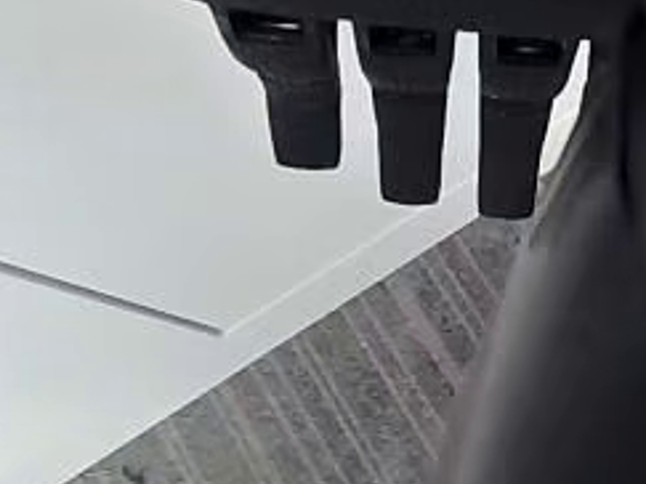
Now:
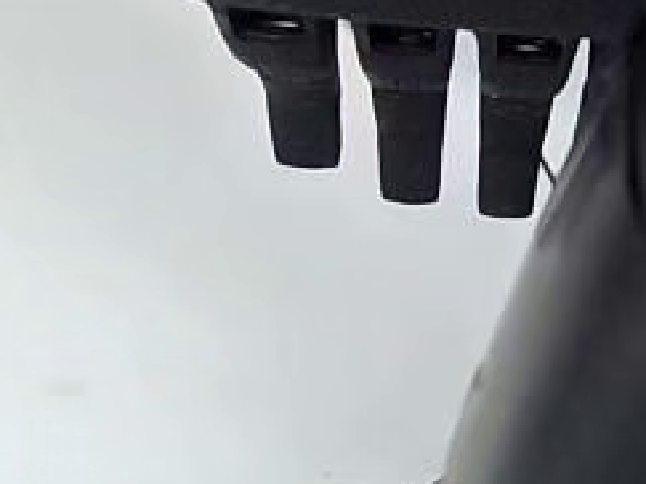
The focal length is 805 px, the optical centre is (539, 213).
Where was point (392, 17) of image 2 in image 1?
on the gripper
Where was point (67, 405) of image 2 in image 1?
out of view
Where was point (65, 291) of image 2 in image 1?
out of view
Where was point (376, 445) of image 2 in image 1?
out of view
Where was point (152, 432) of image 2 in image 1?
out of view
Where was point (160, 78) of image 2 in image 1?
out of view
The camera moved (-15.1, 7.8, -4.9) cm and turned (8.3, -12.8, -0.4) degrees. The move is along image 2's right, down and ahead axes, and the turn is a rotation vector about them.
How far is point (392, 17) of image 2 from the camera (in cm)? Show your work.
Match in image 1: it moves with the camera, so can't triangulate
Depth by eye: about 8.4 cm
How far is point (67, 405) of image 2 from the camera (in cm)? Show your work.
Match in image 1: out of view, so can't triangulate
Depth by eye: about 32.7 cm
